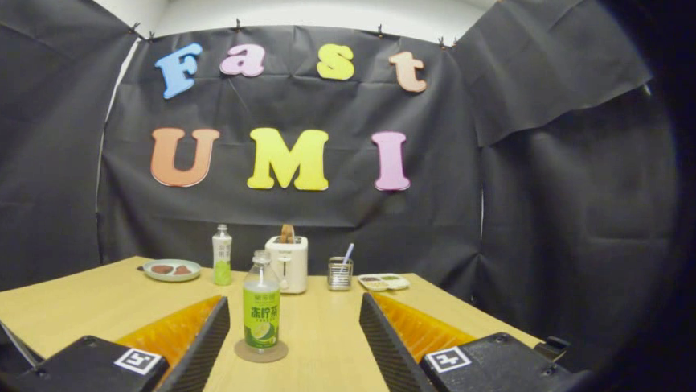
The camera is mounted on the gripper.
Question: Which is the far one, the round coaster at column 262, row 352 or the white toaster at column 289, row 262?
Answer: the white toaster

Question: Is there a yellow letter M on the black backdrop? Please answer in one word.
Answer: Yes

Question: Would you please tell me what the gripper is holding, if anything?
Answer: The gripper is not holding anything; its jaws are open.

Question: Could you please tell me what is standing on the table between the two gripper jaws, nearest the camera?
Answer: It is a clear bottle with a green label.

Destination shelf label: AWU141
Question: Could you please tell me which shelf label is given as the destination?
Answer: The destination shelf label is AWU141.

